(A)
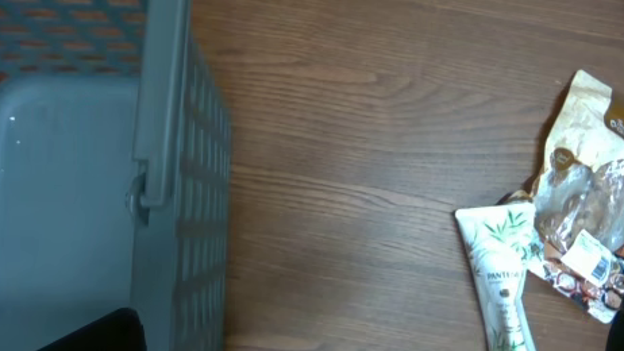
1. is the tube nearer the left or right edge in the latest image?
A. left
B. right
B
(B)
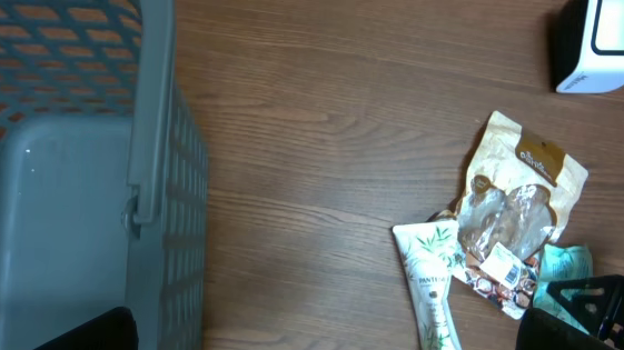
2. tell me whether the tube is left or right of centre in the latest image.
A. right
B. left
A
